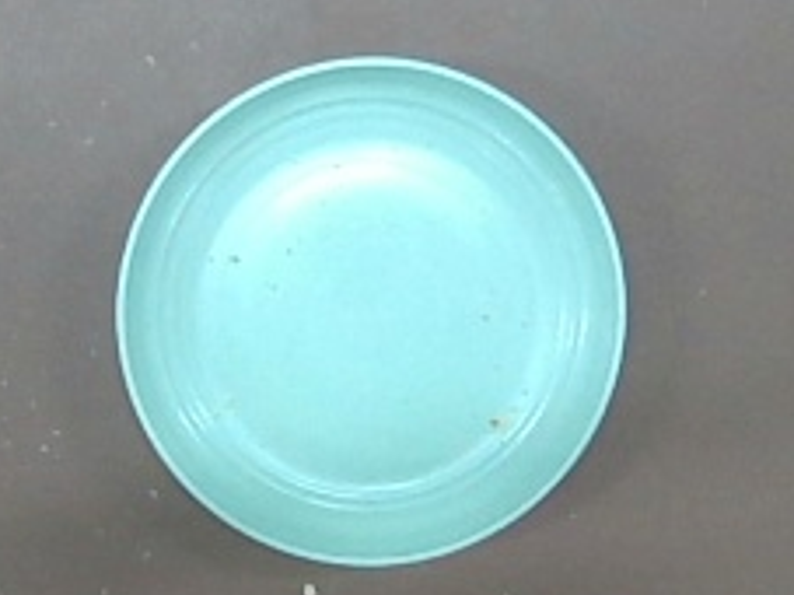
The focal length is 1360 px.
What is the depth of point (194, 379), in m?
0.546
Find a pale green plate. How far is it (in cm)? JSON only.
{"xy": [369, 313], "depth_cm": 54.6}
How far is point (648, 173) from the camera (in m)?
0.543
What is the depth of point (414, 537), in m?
0.553
